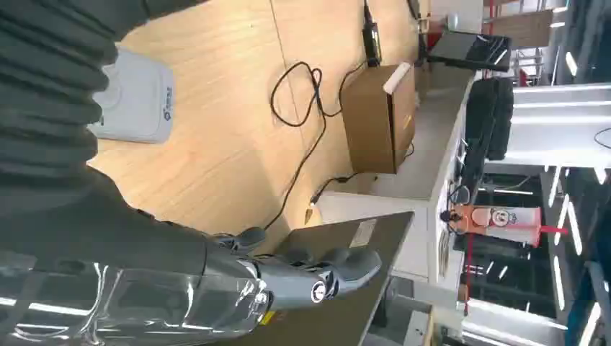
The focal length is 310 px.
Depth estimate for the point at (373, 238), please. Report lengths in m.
0.415 m

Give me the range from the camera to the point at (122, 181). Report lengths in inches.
11.5 in

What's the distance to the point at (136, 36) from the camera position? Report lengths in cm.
29.0 cm

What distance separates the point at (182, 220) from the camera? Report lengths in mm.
358 mm

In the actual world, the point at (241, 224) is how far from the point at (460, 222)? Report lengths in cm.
52.0 cm

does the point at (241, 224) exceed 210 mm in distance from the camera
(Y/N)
Y

